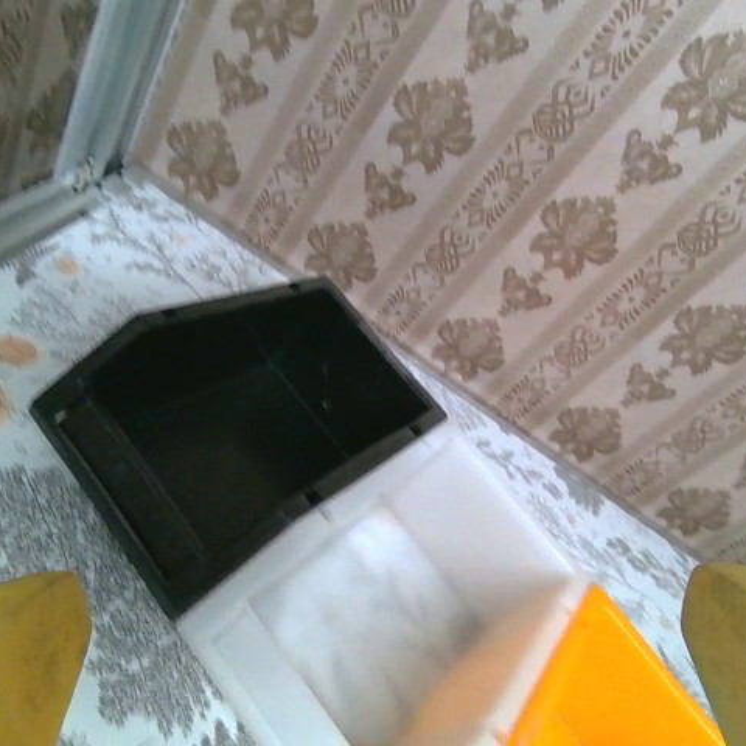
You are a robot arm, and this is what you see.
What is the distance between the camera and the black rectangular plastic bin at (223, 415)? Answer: 373 millimeters
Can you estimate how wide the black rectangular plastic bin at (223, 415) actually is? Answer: 118 millimeters
